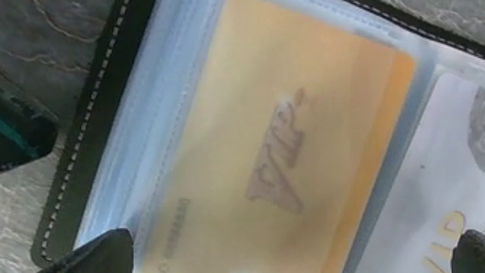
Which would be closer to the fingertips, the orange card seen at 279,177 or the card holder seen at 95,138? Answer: The orange card
